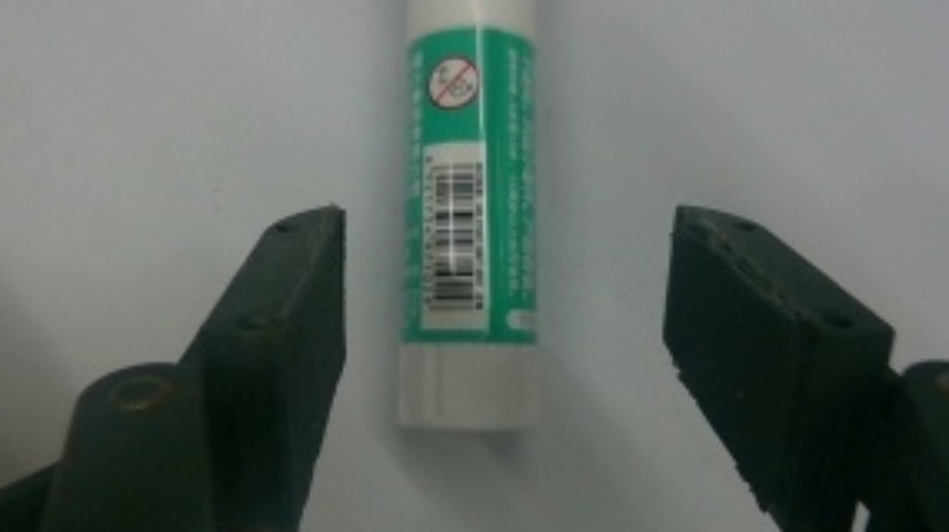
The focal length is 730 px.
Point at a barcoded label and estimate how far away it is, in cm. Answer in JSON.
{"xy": [454, 194], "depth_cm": 12.4}
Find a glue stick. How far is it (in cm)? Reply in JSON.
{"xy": [471, 390], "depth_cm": 11.8}
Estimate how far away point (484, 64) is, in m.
0.13
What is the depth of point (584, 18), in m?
0.16
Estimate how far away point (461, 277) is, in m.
0.12
